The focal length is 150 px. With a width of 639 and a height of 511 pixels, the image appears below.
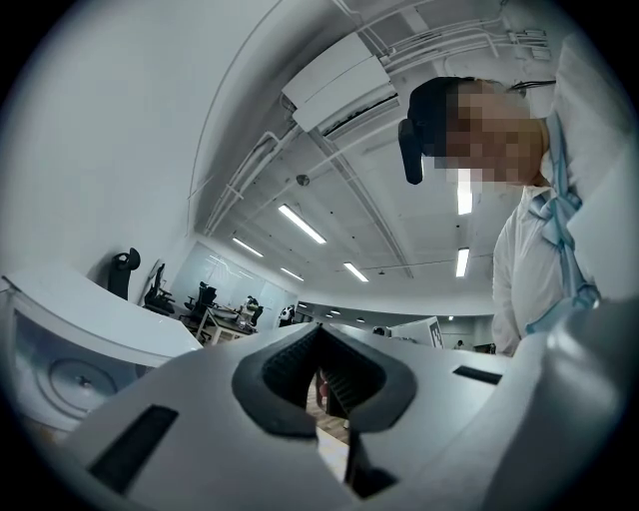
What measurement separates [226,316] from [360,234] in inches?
126.39

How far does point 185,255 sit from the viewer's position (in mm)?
3835

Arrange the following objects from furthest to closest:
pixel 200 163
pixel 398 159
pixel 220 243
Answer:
pixel 220 243, pixel 398 159, pixel 200 163

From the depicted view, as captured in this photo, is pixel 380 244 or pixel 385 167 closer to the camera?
pixel 385 167

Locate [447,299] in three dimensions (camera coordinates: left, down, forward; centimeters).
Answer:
(-380.0, 140.6, 354.0)

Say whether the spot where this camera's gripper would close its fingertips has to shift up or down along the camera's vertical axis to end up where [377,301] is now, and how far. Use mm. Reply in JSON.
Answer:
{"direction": "down", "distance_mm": 1560}

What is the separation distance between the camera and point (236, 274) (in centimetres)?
483.6

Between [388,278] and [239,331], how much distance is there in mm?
4528

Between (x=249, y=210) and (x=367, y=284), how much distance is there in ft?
14.530

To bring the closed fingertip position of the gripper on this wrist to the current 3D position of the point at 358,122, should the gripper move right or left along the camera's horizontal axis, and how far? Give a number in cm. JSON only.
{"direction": "right", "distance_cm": 37.0}

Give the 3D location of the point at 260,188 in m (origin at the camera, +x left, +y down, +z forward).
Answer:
(1.324, -1.452, 3.124)

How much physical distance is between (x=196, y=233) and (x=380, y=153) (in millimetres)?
5522

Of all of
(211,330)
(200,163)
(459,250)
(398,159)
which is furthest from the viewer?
(211,330)

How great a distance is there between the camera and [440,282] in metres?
3.865

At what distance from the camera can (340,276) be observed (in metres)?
5.511

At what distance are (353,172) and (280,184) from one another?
1.565m

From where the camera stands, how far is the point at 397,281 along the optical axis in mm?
4555

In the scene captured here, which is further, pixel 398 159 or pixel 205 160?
pixel 398 159

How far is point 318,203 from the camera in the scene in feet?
10.107

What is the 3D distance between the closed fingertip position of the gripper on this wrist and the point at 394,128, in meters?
2.300

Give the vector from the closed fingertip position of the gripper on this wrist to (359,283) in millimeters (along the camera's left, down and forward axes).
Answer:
(-1441, 1064, 5049)

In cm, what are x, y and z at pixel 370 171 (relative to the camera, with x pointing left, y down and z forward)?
(-79.8, -125.0, 208.4)

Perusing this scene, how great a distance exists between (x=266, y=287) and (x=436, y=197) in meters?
5.557

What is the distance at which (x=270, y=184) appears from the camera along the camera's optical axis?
296.9 centimetres

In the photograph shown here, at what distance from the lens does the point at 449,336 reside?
11.139ft

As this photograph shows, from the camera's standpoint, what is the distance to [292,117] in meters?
1.270

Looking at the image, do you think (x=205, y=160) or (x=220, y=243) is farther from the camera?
(x=220, y=243)
